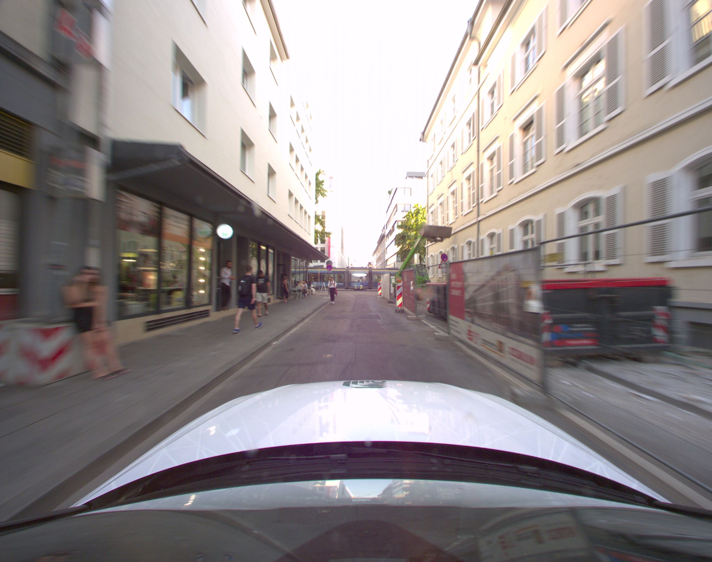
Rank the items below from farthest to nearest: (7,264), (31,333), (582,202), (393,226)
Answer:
(393,226)
(582,202)
(7,264)
(31,333)

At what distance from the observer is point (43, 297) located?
13.3 ft

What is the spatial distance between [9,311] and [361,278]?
118 feet

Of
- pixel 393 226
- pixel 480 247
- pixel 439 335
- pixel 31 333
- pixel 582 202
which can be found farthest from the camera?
pixel 393 226

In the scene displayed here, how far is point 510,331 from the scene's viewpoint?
13.3ft

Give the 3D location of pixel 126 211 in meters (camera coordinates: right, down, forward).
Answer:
(-4.85, -1.39, 5.51)

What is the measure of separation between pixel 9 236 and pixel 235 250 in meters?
7.39

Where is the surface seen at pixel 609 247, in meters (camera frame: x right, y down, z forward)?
(6.70, -0.86, 7.17)

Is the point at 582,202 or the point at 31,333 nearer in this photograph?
the point at 31,333

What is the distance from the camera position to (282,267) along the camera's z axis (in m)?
18.6

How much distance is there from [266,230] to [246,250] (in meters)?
1.31

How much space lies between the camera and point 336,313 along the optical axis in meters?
12.0

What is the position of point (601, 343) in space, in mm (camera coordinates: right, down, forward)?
(4256, 1115, 4720)

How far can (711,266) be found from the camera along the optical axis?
202 inches

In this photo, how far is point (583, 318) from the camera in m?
4.72

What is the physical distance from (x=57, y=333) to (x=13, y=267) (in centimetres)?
130

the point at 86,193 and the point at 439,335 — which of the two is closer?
the point at 86,193

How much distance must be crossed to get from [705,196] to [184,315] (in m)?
12.3

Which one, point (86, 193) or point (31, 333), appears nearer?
point (31, 333)

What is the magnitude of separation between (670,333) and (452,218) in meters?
16.3

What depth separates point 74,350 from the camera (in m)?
3.73

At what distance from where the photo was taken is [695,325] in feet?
18.1

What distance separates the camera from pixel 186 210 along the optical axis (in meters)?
7.36
